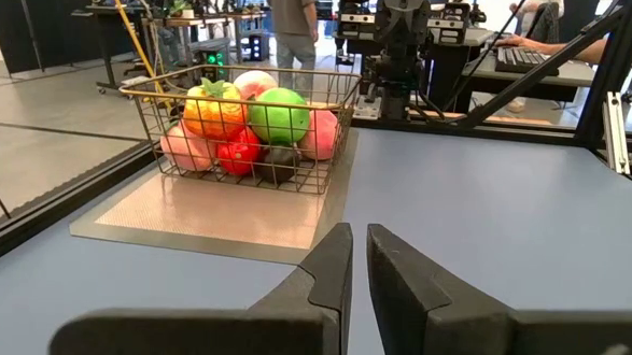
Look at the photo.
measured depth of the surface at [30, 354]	24.8 centimetres.
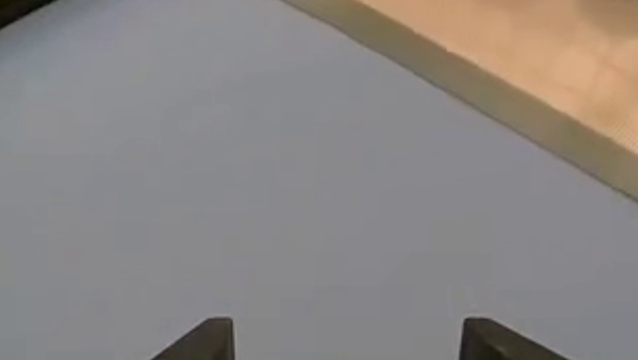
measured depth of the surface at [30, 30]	33.9 centimetres.
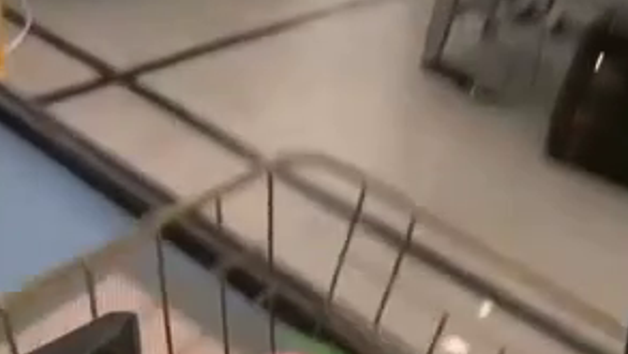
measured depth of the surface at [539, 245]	200.4 centimetres.
